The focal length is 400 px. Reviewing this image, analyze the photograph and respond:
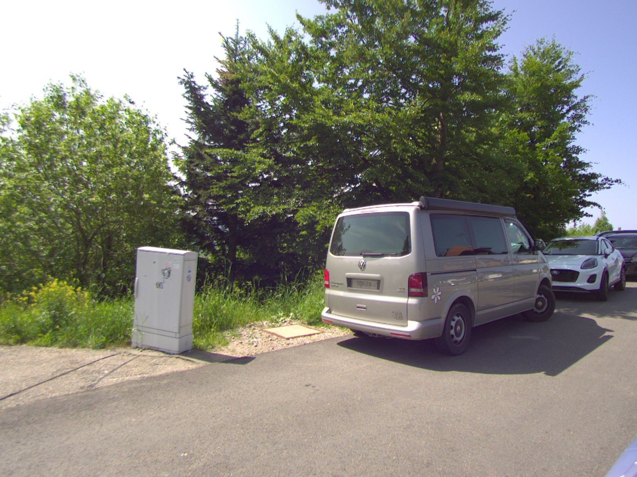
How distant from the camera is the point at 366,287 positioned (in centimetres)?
549

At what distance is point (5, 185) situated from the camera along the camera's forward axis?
896 centimetres

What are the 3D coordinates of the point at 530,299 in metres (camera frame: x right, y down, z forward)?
(3.59, 1.00, 6.75)

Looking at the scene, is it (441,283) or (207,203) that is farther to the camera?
(207,203)

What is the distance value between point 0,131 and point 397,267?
1037 centimetres

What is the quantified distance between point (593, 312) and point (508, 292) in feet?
10.3

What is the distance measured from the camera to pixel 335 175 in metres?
11.5

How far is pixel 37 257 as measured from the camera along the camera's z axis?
32.5ft

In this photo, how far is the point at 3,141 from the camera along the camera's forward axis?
9.20 meters

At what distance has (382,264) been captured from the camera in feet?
16.7

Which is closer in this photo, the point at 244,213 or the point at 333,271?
the point at 333,271

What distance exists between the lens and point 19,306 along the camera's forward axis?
6108 millimetres

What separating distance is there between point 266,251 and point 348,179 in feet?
12.3

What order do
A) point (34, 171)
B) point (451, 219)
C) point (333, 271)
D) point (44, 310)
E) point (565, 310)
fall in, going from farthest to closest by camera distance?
point (34, 171), point (565, 310), point (44, 310), point (333, 271), point (451, 219)

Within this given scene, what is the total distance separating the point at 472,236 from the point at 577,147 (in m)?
14.9

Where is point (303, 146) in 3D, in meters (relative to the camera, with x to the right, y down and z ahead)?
(-0.39, -2.36, 10.75)

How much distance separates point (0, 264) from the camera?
10.6 meters

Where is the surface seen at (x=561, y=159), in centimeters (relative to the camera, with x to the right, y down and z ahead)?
(943, -296, 1541)

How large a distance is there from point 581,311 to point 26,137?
1164cm

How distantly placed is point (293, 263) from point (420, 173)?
491 cm

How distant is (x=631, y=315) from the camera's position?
290 inches

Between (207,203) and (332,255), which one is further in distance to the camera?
(207,203)

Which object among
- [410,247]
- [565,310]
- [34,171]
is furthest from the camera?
[34,171]
